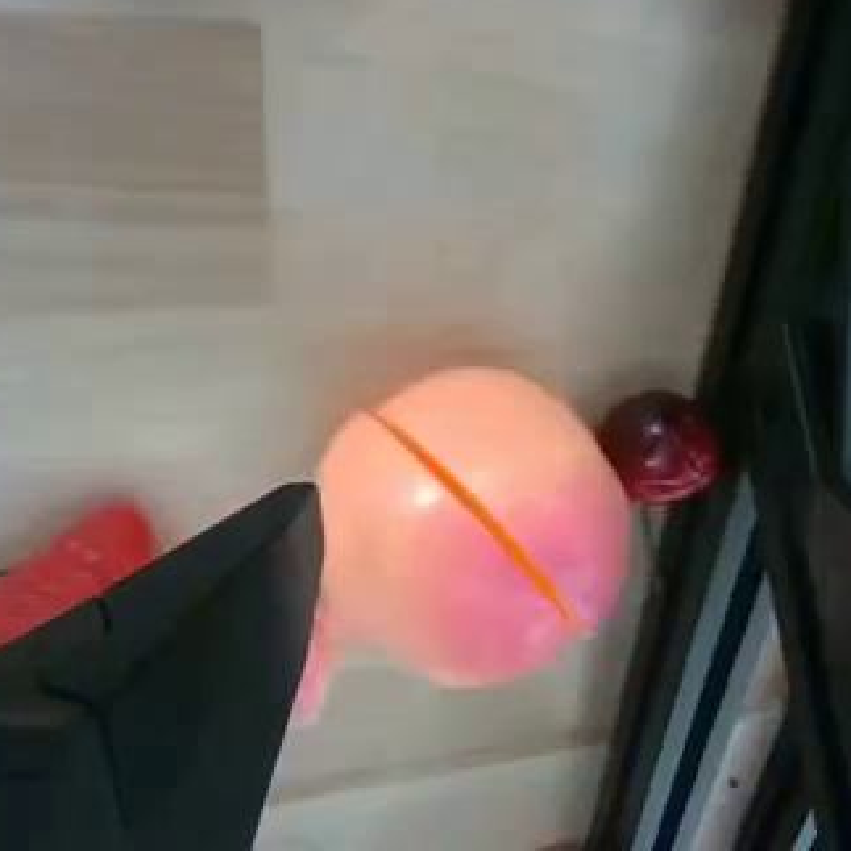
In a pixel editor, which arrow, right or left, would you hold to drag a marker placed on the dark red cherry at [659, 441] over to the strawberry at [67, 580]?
left
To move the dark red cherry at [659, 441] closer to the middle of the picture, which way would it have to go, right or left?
left
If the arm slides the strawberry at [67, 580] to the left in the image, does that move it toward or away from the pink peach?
away from
